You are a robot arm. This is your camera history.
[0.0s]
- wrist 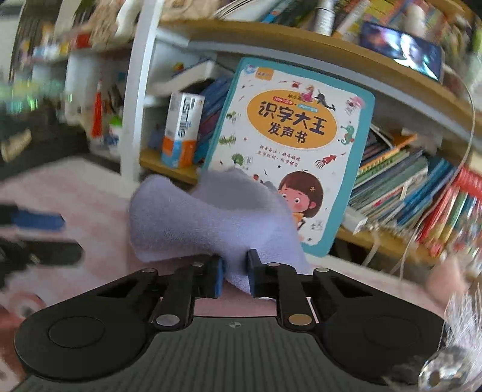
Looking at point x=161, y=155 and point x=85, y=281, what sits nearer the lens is point x=85, y=281.
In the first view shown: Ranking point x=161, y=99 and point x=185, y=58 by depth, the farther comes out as point x=185, y=58.
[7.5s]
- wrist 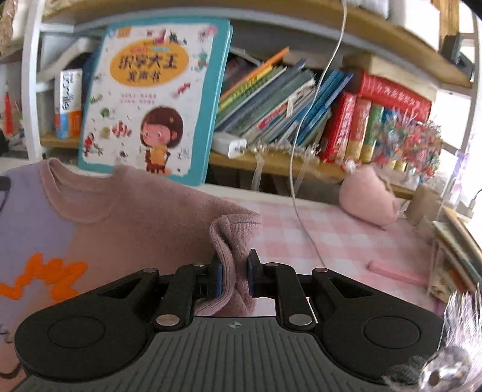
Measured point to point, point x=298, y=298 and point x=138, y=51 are forty centimetres apart.
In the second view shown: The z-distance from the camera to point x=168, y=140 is thirty-two centimetres.
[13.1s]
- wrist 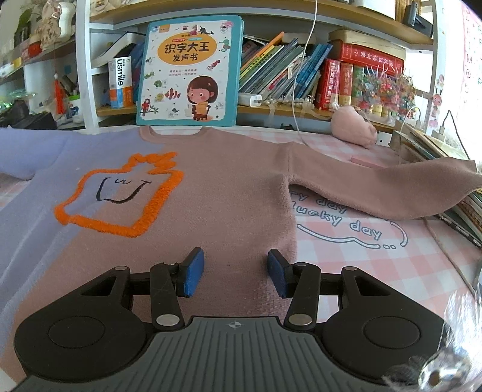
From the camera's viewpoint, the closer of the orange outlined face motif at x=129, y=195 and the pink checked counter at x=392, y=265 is the pink checked counter.
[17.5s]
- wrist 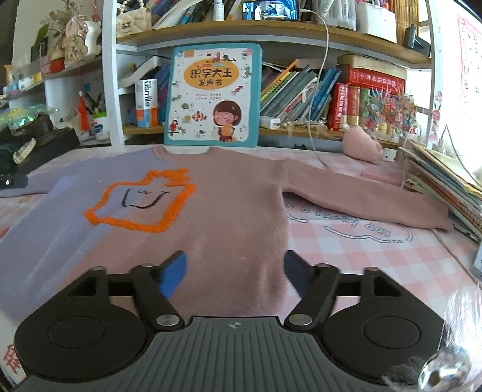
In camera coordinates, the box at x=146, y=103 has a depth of fifty-six centimetres.
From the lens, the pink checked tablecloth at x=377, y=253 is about twenty-one centimetres away.
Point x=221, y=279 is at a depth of eighteen centimetres.
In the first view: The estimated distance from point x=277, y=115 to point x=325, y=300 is thirty-two centimetres.
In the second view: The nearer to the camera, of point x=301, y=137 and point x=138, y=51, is point x=138, y=51.
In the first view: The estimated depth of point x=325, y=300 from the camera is seven centimetres.
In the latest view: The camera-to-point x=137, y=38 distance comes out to forty-six centimetres.
